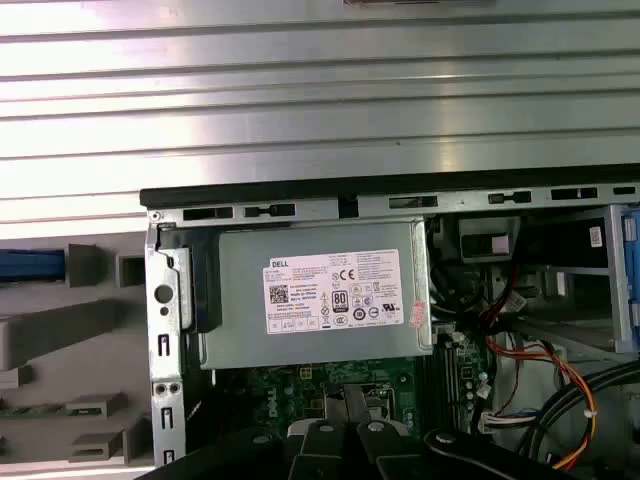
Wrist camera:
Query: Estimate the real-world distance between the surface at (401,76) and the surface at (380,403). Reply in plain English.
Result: The distance separating the surface at (401,76) and the surface at (380,403) is roughly 0.313 metres.
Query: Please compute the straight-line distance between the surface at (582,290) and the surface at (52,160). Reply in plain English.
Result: The segment joining the surface at (582,290) and the surface at (52,160) has a length of 0.523 metres.
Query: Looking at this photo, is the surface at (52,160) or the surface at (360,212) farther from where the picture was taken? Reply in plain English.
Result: Of the surface at (52,160) and the surface at (360,212), the camera is farther from the surface at (52,160).
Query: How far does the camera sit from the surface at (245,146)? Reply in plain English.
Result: The surface at (245,146) is at a depth of 0.384 metres.
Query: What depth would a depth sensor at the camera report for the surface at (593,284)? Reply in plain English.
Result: From the lens, the surface at (593,284) is about 0.368 metres away.
